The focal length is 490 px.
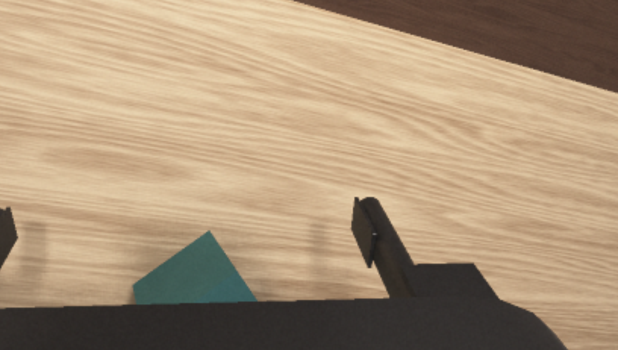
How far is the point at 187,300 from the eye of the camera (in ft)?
0.528

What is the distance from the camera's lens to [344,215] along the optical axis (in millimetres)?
220

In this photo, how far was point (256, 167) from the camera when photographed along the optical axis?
0.645ft

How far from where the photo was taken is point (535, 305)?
0.284m
